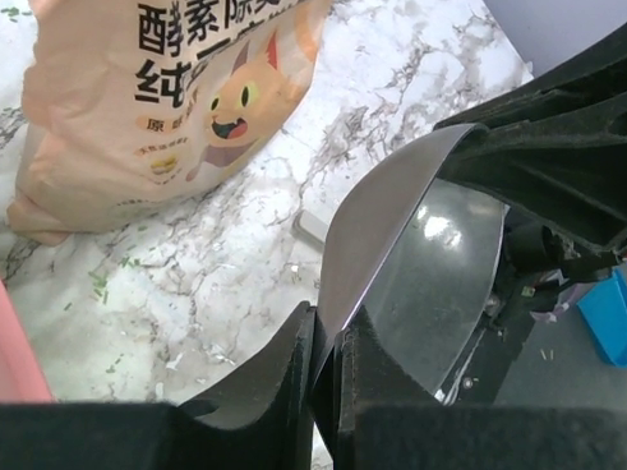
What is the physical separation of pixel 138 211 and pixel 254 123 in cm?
9.9

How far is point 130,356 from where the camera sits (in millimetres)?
378

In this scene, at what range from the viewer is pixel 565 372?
2.013 feet

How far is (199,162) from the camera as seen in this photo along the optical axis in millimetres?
333

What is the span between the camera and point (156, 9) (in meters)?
0.20

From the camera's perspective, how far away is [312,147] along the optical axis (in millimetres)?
494

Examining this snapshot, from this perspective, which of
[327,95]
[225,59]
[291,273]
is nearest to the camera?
[225,59]

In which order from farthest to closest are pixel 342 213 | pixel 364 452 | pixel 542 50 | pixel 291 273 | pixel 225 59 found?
pixel 542 50 > pixel 291 273 > pixel 225 59 > pixel 342 213 > pixel 364 452

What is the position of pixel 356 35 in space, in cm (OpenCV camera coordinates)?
(4.8, -21.9, 55.2)

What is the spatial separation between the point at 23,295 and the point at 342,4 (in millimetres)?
421

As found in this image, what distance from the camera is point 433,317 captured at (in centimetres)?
19.5

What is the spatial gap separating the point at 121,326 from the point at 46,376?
5.7 cm

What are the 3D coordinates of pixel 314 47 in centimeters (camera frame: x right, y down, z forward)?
(0.2, -13.9, 37.7)

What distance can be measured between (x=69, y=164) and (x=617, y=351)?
71.6 centimetres

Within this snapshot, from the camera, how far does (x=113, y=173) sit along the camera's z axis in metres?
0.29

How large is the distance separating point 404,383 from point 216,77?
0.26 m

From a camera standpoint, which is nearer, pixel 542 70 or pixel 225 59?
pixel 225 59

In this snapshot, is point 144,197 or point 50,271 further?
point 50,271

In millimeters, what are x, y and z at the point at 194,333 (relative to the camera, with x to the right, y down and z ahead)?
(-94, 79, 404)

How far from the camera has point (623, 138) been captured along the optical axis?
139 millimetres

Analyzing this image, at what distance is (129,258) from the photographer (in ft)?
1.29

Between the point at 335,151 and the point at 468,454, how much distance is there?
1.599 ft

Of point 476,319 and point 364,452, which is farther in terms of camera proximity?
point 476,319
